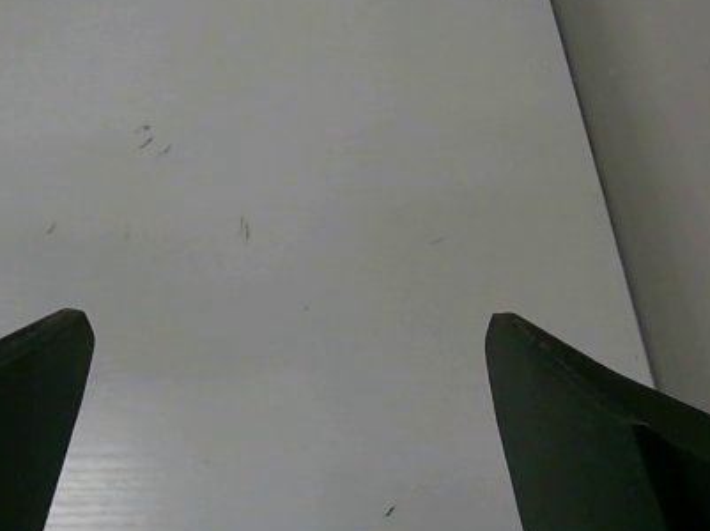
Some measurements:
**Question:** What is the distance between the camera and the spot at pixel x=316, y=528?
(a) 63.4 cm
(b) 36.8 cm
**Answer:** (b)

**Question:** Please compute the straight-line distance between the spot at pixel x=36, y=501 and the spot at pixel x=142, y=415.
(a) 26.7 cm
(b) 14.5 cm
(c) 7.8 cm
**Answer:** (a)

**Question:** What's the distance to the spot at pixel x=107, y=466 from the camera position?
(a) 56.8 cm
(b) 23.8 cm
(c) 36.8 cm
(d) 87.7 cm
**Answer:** (c)

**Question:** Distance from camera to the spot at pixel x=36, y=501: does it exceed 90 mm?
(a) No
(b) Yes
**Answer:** (b)

